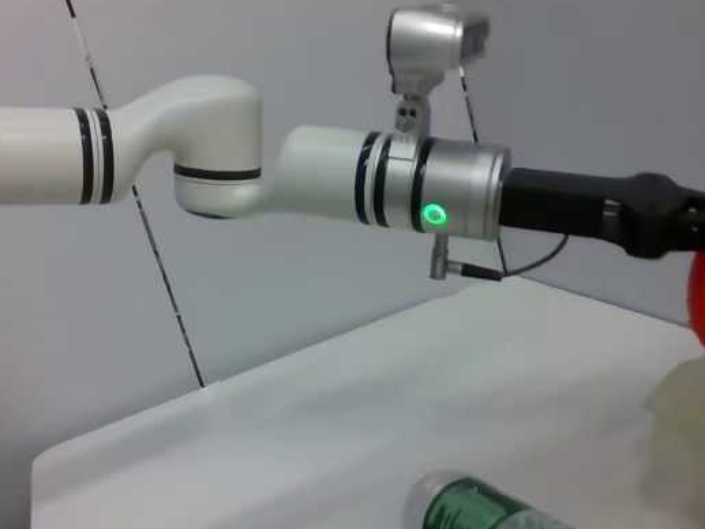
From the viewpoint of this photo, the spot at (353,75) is 0.947 m away.
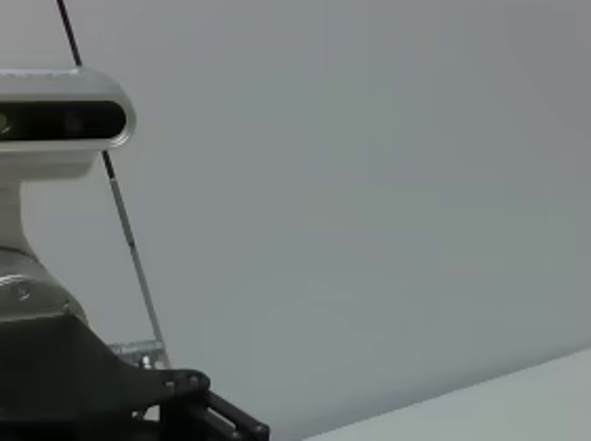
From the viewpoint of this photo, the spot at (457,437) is 0.825 m away.
